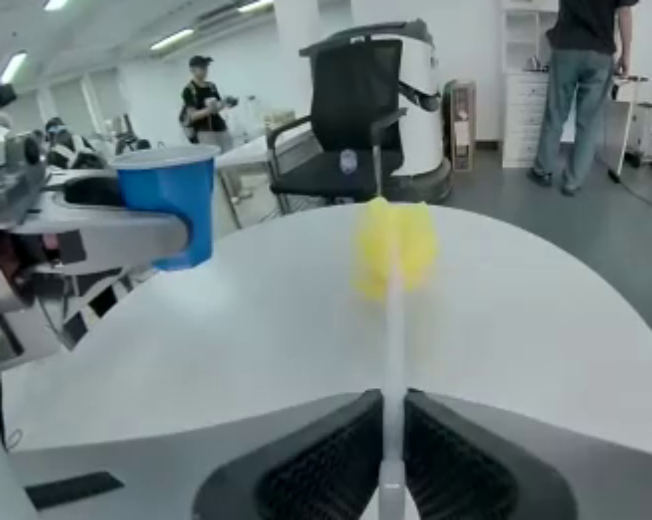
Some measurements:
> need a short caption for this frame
A gripper holds a white stick with a fluffy yellow end over a round white table.
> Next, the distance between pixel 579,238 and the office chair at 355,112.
131.3cm
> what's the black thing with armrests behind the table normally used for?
Sitting on, usually at a desk.
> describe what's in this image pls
In a bright office or lab, a gripper holds a white stick with a yellow end over a white table, with a blue cup held by another robot arm on the left and a black chair and people in the background.
